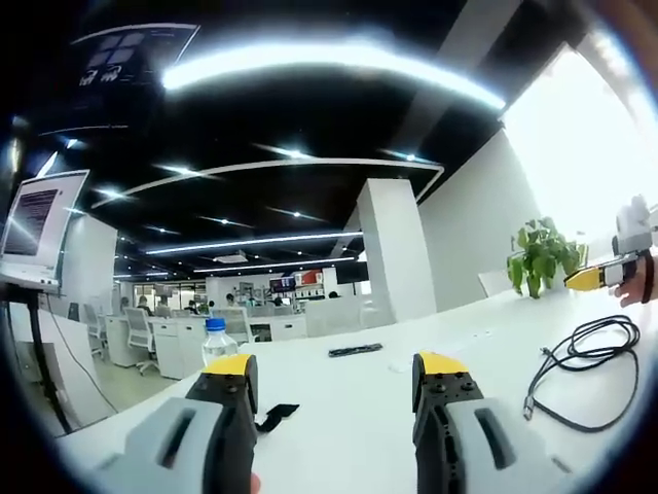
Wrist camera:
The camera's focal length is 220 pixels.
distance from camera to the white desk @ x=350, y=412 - 228mm.
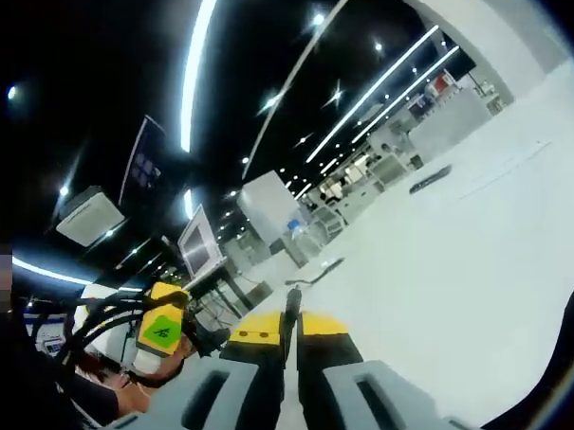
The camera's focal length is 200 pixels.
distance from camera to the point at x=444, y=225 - 215mm.
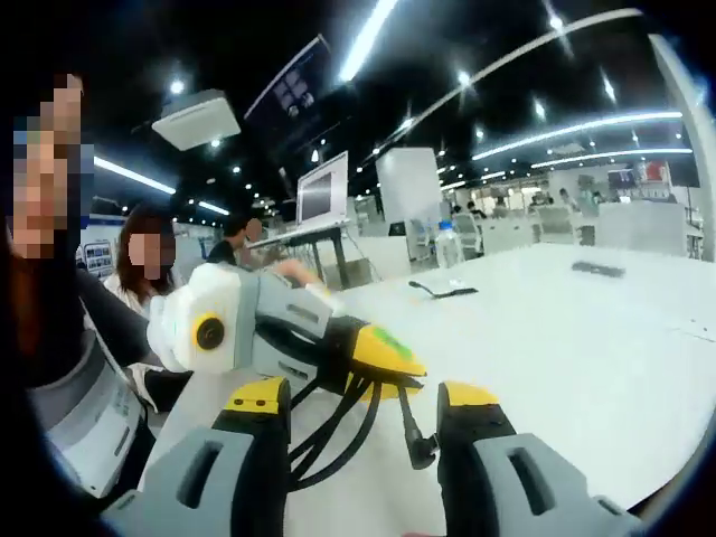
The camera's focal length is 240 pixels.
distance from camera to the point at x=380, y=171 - 4987mm.
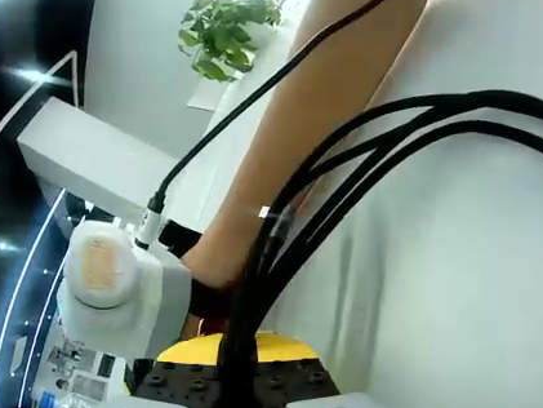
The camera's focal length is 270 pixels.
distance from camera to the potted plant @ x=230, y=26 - 738mm.
